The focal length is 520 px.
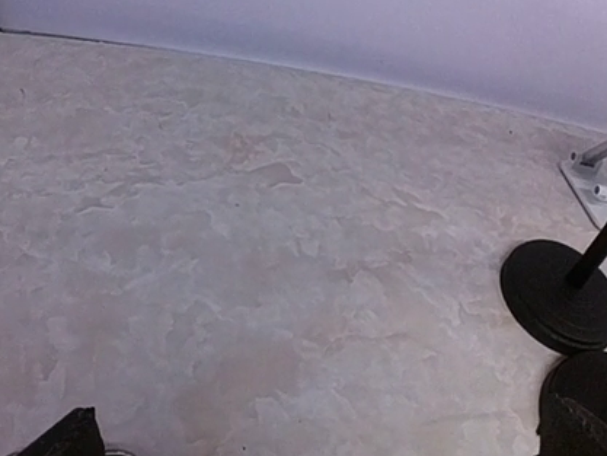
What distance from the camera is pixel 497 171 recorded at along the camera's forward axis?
50.0cm

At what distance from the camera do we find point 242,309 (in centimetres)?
31.5

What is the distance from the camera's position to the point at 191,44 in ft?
1.836

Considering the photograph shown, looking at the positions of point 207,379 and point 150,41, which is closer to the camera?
point 207,379

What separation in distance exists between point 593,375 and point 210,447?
0.255 metres

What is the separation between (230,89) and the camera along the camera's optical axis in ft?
1.617

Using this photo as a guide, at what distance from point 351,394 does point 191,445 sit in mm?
96

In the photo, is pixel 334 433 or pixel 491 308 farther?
pixel 491 308

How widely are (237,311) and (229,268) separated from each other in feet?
0.110

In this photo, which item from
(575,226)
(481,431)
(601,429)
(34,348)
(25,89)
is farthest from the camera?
(575,226)

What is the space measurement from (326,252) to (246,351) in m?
0.103

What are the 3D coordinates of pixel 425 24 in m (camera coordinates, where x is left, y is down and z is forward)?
(-0.144, -0.238, 0.559)

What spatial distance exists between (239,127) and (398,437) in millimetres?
296

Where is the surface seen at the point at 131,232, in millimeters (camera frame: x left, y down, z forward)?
(117, 4, 338)

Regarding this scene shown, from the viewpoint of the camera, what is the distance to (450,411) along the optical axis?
0.292 m

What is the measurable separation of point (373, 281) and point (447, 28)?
0.365m

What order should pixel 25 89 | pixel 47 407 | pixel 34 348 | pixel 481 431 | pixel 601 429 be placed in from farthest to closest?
pixel 25 89 > pixel 481 431 > pixel 34 348 > pixel 47 407 > pixel 601 429

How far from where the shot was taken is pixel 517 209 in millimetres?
461

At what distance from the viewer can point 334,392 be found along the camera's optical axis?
11.30 inches

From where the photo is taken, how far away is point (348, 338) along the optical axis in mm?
317

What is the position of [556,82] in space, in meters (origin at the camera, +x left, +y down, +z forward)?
(-0.345, -0.193, 0.621)

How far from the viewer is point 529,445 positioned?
282 millimetres

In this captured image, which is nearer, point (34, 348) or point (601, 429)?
point (601, 429)
